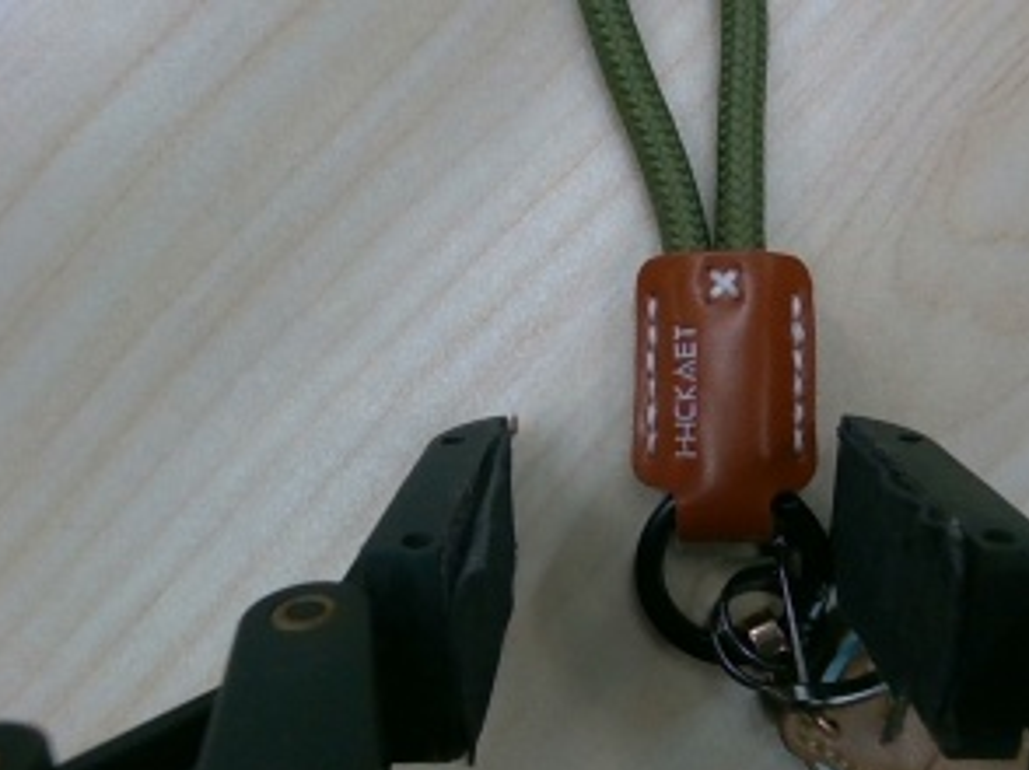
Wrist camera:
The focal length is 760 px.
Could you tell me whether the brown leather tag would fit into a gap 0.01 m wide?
No
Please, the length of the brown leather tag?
I make the brown leather tag about 0.040 m.
